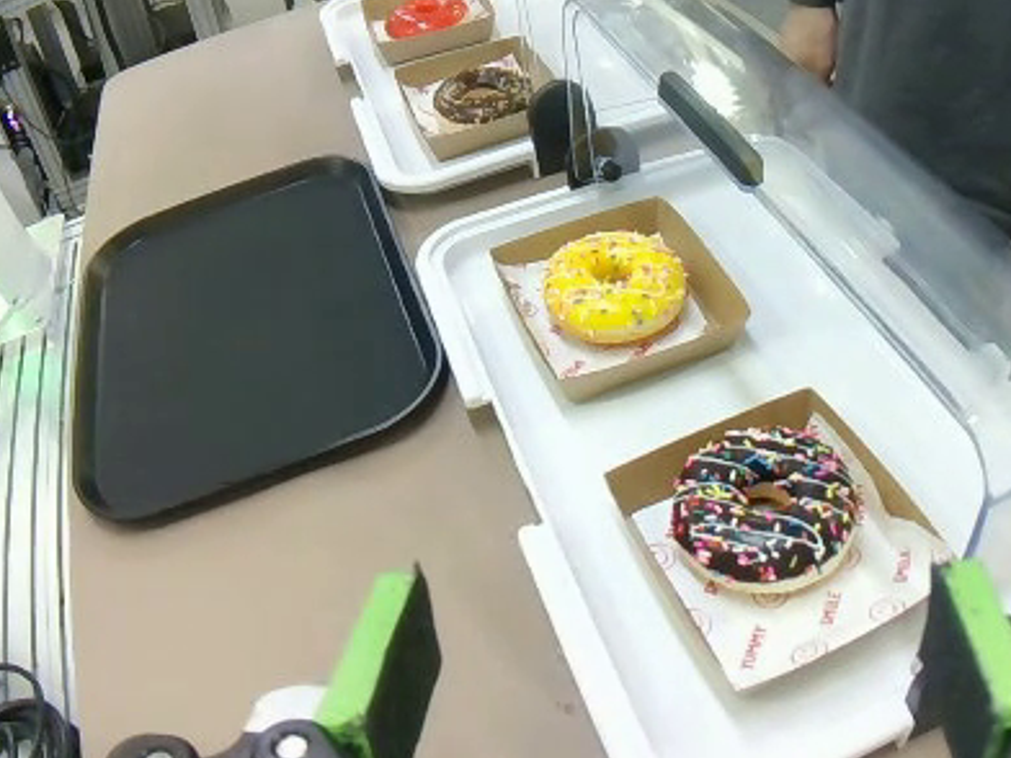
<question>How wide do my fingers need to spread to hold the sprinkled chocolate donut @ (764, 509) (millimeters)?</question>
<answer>About 91 mm</answer>
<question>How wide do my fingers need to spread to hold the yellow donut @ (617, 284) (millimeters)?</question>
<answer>About 89 mm</answer>
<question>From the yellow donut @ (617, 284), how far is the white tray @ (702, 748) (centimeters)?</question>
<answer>About 29.9 cm</answer>
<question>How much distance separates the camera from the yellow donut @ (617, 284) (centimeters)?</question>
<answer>About 59.1 cm</answer>
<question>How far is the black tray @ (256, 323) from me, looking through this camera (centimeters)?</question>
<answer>About 64.0 cm</answer>
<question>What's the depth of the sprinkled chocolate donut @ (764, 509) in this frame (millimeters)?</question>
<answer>About 445 mm</answer>
